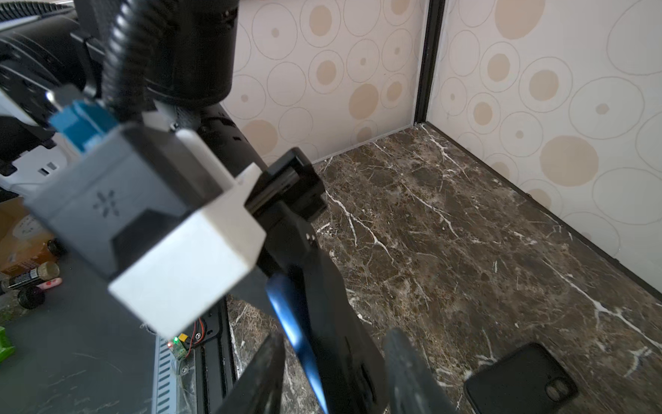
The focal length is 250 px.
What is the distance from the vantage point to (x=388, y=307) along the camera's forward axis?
470mm

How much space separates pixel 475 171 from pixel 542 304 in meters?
0.339

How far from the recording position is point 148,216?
0.195 ft

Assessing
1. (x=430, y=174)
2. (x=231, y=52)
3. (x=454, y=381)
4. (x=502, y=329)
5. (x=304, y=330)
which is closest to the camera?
(x=304, y=330)

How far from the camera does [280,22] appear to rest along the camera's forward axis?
0.556 meters

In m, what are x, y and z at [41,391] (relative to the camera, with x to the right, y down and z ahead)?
(-0.493, 0.293, 0.446)

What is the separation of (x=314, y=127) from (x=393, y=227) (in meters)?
0.376

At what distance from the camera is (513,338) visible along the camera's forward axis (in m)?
0.417

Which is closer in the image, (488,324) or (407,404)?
(407,404)

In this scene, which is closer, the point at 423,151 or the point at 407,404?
the point at 407,404

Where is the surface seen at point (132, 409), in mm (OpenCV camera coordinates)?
(-316, 300, 414)

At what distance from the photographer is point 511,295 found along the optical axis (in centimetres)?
45.9

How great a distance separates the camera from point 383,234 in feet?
1.876

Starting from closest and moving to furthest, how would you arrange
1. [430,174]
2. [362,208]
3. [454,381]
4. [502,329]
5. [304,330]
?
[304,330]
[454,381]
[502,329]
[362,208]
[430,174]

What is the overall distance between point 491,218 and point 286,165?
58.0cm

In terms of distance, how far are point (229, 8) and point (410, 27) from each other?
73.5cm

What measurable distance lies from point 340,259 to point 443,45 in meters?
0.644

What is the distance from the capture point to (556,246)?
508 millimetres

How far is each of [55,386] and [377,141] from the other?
860 millimetres

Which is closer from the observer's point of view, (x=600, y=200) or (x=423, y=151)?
(x=600, y=200)

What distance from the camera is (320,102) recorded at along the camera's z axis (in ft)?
2.339

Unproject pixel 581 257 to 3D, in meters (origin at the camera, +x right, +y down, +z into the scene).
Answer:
(0.493, 0.092, 0.488)

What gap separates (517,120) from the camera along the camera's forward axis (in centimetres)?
58.9
